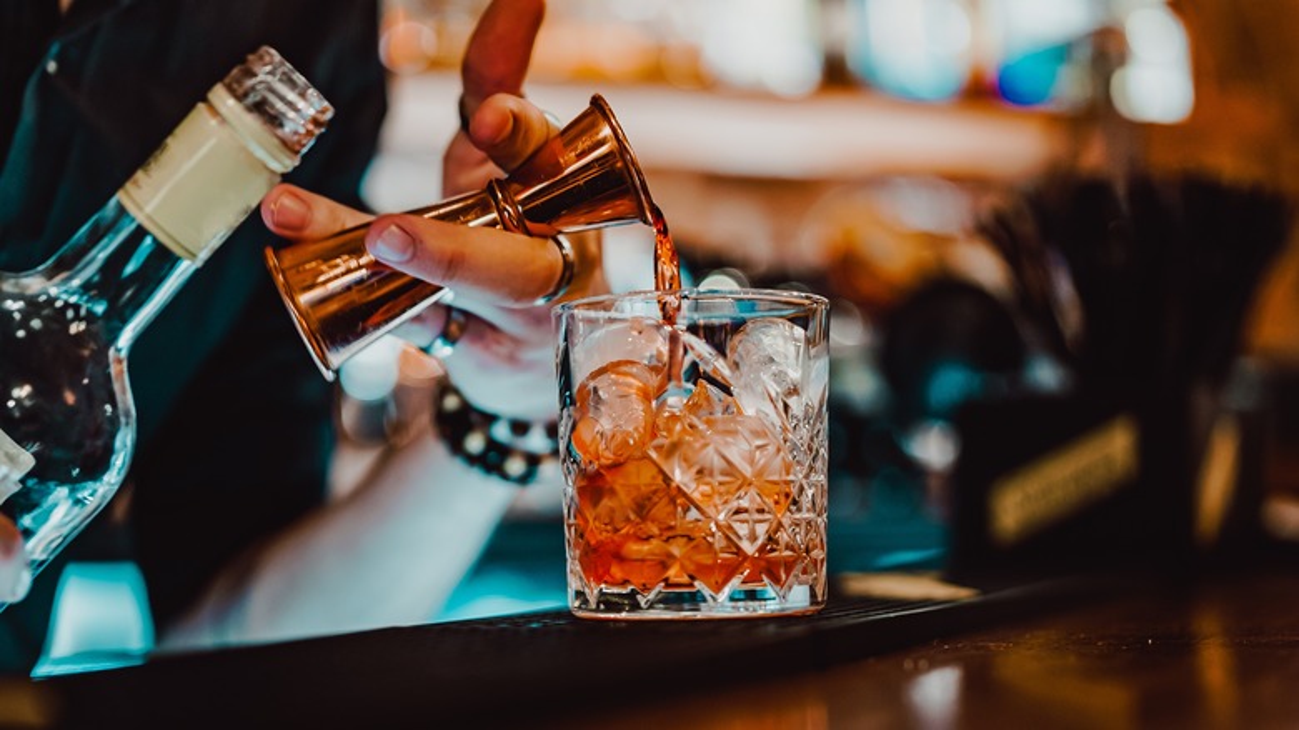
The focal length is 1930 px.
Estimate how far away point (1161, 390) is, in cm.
85.1
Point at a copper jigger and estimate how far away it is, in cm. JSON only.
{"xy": [512, 202], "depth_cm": 56.7}
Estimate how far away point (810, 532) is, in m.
0.55
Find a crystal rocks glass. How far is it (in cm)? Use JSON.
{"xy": [695, 454], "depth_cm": 53.2}
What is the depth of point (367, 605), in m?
0.85
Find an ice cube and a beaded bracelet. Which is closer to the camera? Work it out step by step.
Ice cube: at (768, 369), depth ≈ 54.4 cm
Beaded bracelet: at (493, 439), depth ≈ 74.8 cm
Depths: 54.4 < 74.8
Closer: ice cube
